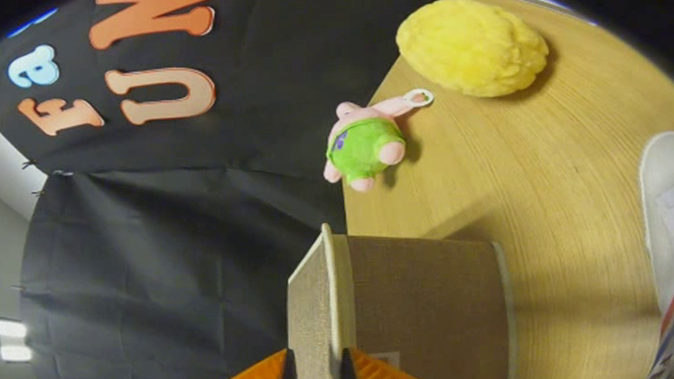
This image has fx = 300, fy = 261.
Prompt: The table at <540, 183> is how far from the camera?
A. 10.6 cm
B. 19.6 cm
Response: B.

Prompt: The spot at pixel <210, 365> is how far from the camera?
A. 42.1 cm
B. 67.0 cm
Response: B.

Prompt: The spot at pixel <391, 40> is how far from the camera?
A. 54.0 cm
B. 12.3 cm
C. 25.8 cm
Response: A.

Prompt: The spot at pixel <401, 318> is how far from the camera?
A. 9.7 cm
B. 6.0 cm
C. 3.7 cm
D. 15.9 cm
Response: D.

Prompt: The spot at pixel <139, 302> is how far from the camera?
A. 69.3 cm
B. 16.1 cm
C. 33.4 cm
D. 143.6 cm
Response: A.

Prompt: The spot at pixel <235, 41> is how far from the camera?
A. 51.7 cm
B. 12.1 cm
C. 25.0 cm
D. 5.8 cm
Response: A.

